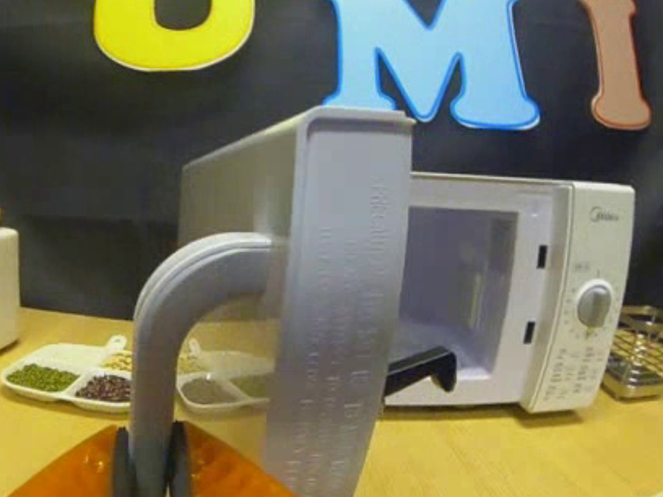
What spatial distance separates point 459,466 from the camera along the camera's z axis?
0.395 metres

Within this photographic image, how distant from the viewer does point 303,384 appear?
0.123m

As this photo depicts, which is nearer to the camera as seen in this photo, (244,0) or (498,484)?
(498,484)

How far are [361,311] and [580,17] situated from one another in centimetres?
92.8

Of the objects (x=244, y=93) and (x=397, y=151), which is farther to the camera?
(x=244, y=93)

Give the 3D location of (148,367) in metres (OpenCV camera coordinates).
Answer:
(-0.041, 0.032, 0.115)

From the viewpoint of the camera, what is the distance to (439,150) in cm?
78.0

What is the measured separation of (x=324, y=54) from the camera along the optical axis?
2.493ft

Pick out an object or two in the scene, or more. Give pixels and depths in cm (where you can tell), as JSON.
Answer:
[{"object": "microwave", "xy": [527, 283], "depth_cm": 46.5}, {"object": "wire basket", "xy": [641, 351]}, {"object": "door handle", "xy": [153, 350], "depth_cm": 11.5}]

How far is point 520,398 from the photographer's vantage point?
1.585 ft

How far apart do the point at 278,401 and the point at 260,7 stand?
2.592 ft

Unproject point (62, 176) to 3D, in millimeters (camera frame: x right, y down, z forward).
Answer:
(-420, -132, 755)

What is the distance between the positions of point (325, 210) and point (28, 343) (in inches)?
24.90

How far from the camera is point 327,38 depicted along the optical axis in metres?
0.759

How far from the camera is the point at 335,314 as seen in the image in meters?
0.122

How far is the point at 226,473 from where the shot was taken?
4.46 inches

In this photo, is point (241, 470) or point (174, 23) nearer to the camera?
point (241, 470)

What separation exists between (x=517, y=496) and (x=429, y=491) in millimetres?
73
